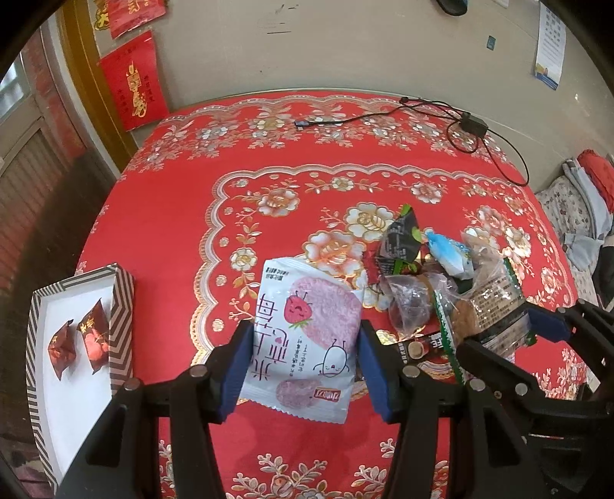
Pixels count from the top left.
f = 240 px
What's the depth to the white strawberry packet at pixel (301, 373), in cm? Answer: 10.0 cm
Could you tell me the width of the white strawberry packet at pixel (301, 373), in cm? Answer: 4.8 cm
